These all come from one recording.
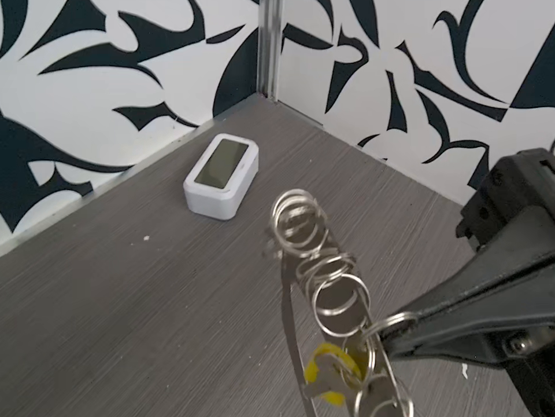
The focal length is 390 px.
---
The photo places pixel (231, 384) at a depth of 43.4 centimeters.
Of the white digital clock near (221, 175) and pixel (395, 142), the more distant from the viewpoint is pixel (395, 142).
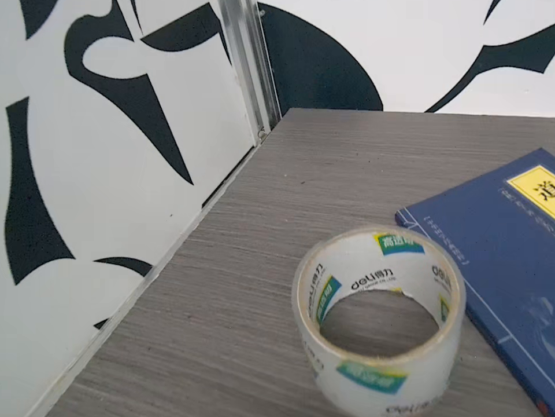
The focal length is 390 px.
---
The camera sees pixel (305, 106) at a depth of 51.3 centimeters.
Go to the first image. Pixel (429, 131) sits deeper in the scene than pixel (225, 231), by 12.4 centimeters.
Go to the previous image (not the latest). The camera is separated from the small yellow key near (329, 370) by 13.8 centimeters.
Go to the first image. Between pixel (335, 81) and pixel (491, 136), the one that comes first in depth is pixel (491, 136).
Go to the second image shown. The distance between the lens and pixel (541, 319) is 19.0 centimeters.
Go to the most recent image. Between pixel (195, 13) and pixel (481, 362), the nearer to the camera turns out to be pixel (481, 362).
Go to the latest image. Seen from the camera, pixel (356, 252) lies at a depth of 22.7 centimeters.
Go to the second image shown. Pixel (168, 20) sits 40.0 centimeters from the camera.
